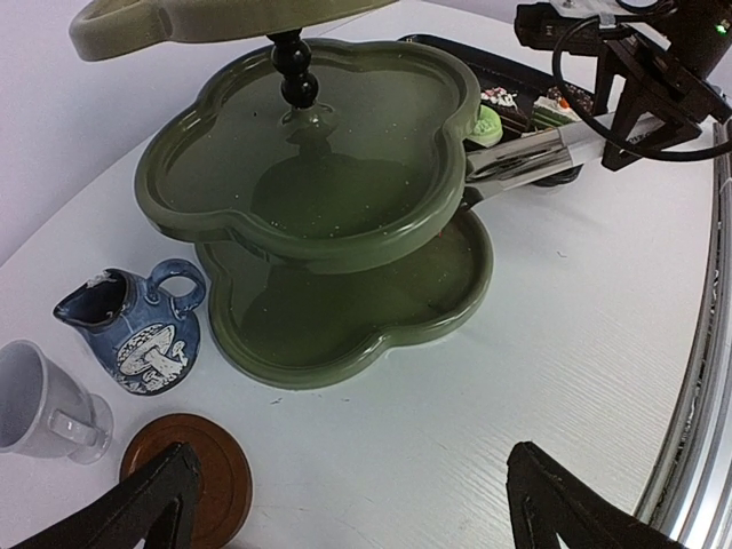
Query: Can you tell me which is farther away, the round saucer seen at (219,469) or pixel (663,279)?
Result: pixel (663,279)
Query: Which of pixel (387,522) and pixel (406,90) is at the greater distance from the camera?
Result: pixel (406,90)
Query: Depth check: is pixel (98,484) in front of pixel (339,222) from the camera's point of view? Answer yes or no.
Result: no
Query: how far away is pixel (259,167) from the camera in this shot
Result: 23.3 cm
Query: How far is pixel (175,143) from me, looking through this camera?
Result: 24.9 cm
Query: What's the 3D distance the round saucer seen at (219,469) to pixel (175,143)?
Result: 23.6 cm
